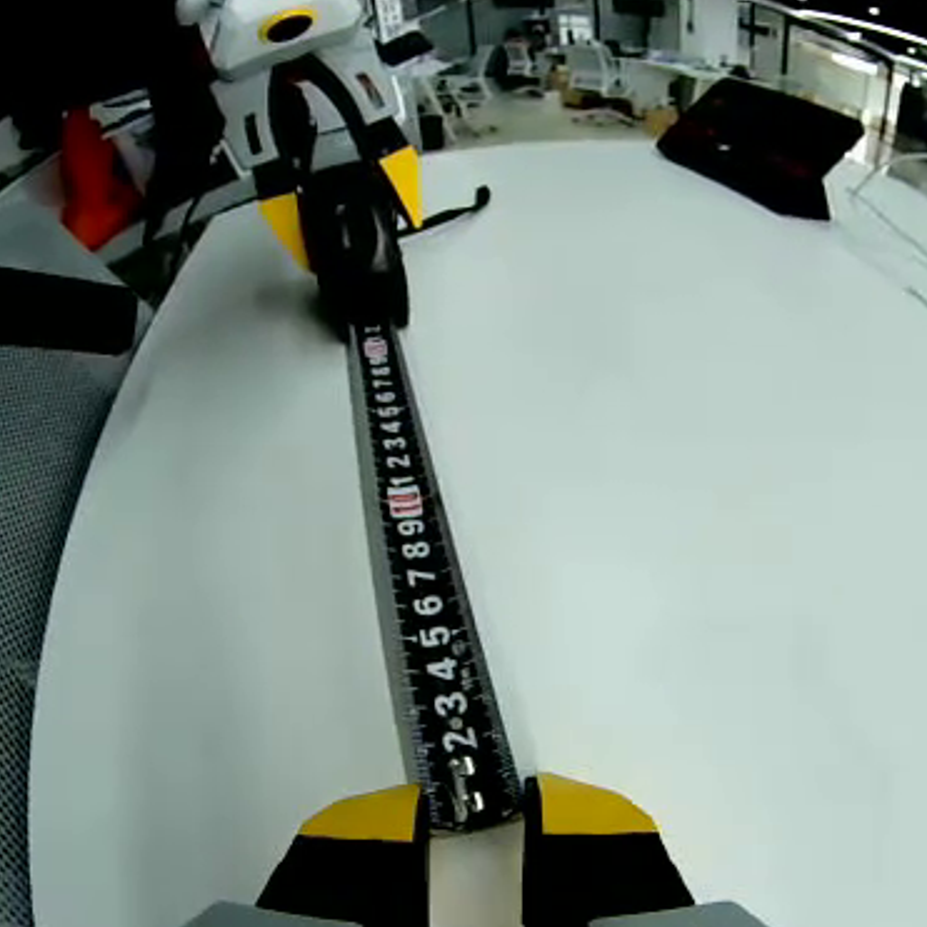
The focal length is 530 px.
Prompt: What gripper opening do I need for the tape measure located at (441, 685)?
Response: Around 2.5cm, I'd say.

